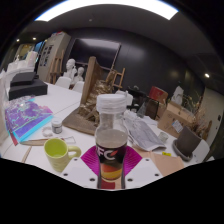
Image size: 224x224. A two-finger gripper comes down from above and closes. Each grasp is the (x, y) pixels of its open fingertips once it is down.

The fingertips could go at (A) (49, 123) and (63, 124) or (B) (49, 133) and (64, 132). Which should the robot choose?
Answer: A

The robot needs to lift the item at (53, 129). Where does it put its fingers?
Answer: [[50, 125], [63, 126]]

